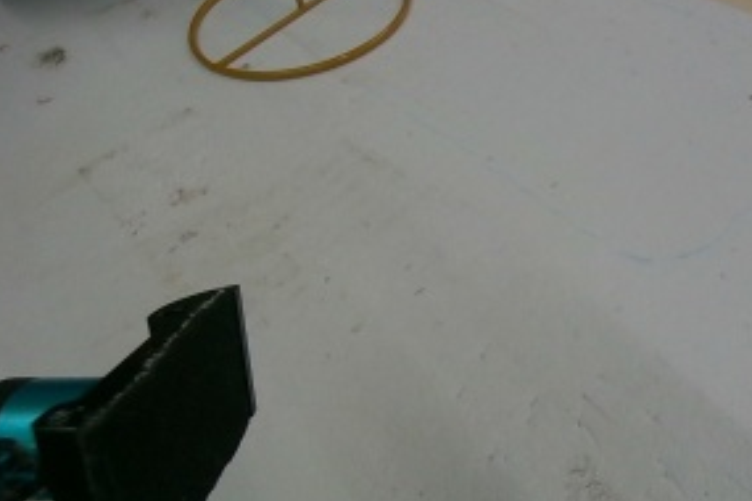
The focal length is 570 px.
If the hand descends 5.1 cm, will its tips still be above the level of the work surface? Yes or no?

yes

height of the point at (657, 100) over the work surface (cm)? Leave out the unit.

0.0

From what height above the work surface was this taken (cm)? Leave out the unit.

20.5

